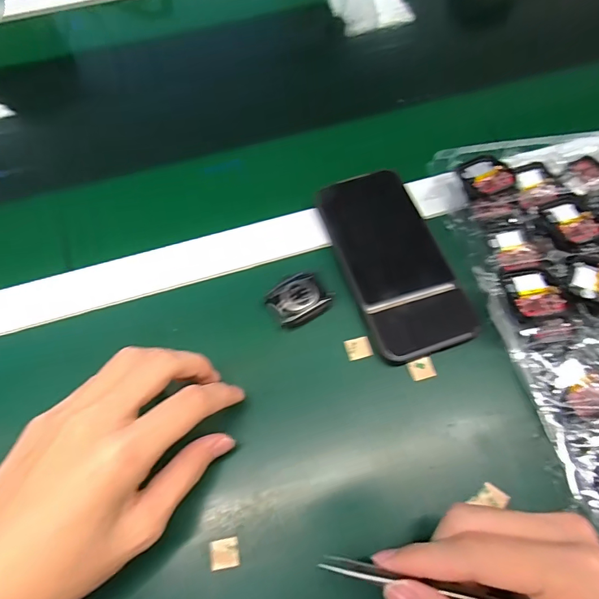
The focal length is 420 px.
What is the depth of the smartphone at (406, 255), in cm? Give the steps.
Opposite edges: (358, 176), (434, 352)
Physical span across the view ~ 14.8 cm
Span in the image = sqrt((434 - 358)**2 + (352 - 176)**2) = 192 px
Distance from the camera = focal length * physical span / span in the image = 420 * 14.8 / 192 = 32.4 cm
